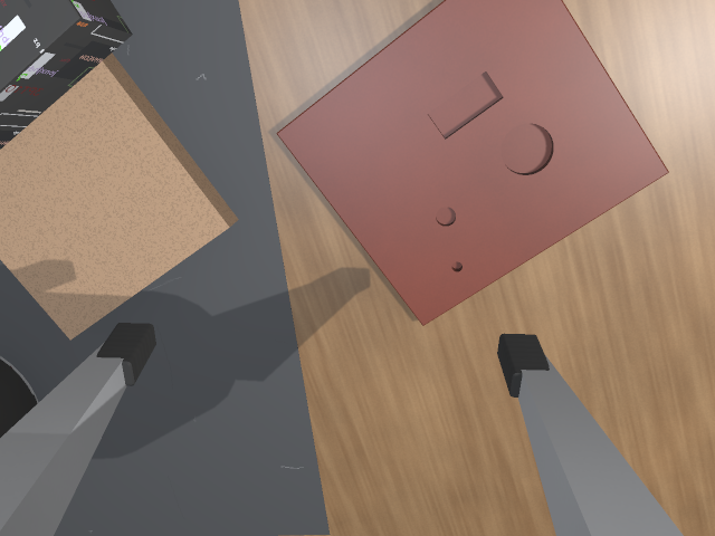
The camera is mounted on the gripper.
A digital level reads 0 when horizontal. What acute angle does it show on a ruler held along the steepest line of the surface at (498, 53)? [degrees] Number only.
0
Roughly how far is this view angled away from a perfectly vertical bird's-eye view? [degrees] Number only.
20
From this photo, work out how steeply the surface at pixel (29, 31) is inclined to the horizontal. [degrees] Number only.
10
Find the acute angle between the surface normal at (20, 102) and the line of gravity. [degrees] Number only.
80
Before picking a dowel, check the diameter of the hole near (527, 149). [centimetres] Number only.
2
